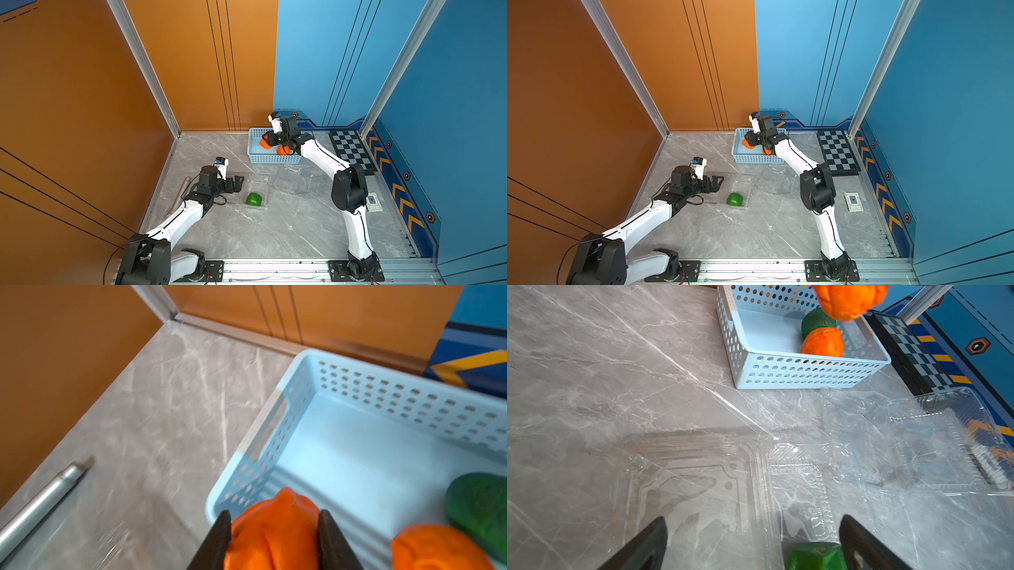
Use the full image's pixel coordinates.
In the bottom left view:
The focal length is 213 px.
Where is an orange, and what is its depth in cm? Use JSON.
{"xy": [270, 547], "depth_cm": 7.8}
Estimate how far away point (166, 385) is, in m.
0.439
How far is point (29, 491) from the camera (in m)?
0.410
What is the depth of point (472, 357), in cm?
25.3
